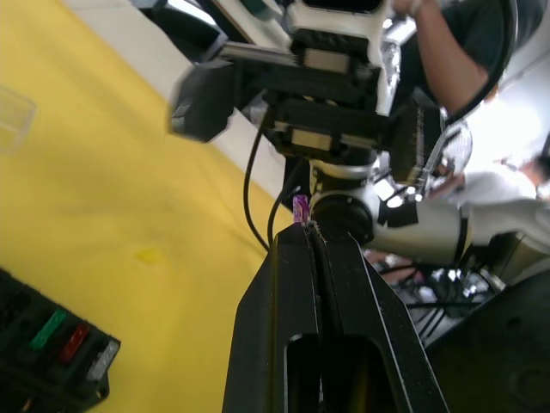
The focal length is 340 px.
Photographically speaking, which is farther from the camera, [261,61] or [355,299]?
[261,61]

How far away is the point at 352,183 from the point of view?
0.974 ft

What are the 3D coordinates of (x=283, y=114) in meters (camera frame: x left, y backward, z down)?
(-0.004, -0.162, -0.043)

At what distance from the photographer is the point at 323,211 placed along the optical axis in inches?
11.81

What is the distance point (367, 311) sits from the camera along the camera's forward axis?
0.203ft

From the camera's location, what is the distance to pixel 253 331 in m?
0.060

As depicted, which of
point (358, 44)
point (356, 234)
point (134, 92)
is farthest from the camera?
point (134, 92)

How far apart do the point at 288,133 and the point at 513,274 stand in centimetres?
28.2

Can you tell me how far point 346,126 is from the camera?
0.158 meters

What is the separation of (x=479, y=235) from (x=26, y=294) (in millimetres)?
360

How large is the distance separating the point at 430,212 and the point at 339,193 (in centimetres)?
11.0

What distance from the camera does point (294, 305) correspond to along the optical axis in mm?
61

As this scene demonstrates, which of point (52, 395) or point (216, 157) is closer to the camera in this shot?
point (52, 395)

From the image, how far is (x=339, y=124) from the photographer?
0.521ft

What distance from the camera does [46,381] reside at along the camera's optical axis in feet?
0.475

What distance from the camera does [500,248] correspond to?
0.320 meters

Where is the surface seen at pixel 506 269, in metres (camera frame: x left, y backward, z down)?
(-0.220, -0.319, 0.062)

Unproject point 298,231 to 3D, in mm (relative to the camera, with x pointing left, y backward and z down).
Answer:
(-6, -86, 7)

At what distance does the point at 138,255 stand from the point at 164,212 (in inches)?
2.30

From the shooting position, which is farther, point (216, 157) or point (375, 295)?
point (216, 157)

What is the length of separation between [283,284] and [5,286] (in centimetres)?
15.5

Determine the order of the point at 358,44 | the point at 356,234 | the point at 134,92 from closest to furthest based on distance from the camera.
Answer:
the point at 358,44 → the point at 356,234 → the point at 134,92

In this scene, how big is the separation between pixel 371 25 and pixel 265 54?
0.048 metres
